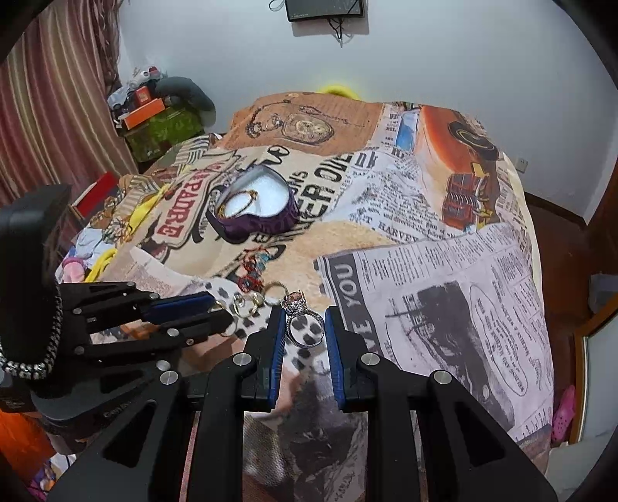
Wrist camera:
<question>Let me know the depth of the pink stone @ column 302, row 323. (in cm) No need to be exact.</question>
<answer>18 cm</answer>
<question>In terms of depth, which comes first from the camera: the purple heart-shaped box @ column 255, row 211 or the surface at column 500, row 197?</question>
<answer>the purple heart-shaped box @ column 255, row 211</answer>
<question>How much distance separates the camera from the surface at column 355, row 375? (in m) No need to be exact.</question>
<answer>0.07 m</answer>
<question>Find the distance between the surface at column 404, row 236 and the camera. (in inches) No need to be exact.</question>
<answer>10 in</answer>
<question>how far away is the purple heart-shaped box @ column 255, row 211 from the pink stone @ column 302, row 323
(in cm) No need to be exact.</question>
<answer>15 cm</answer>
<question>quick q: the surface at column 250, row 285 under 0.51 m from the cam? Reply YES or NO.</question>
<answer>YES</answer>
